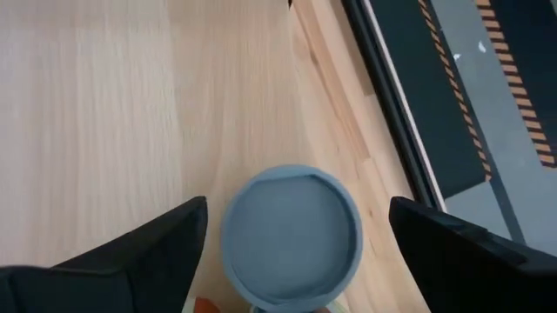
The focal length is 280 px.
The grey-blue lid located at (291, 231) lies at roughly 127mm from the camera.
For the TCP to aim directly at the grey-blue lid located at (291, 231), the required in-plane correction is 4mm left and 20mm down.
